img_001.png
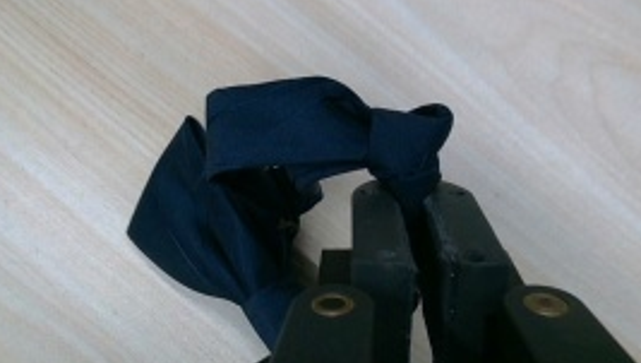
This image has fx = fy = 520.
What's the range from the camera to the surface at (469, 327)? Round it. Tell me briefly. Looks like 8 cm.
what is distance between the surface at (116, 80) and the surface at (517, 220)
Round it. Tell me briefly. My estimate is 15 cm.
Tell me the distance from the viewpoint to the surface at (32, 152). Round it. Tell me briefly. About 19 cm.
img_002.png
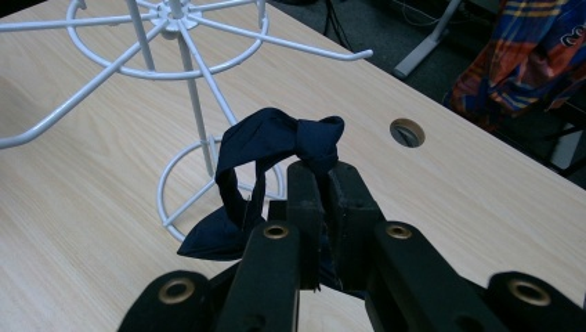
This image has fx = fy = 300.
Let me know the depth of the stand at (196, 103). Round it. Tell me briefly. Maybe 22 cm.
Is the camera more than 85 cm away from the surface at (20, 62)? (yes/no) no
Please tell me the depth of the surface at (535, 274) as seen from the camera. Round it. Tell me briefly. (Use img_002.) Maybe 33 cm.
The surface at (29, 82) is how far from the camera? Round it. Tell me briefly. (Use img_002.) About 38 cm from the camera.
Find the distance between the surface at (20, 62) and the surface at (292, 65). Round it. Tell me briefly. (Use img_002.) Roughly 37 cm in a straight line.
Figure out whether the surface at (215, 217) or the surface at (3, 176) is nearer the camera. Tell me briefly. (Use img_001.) The surface at (215, 217) is the nearer one.
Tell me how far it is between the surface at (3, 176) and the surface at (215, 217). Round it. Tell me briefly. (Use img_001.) Close to 8 cm.
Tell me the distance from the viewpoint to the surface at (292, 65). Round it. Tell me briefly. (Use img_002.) Estimated at 45 cm.
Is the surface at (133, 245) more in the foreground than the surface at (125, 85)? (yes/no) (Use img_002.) yes
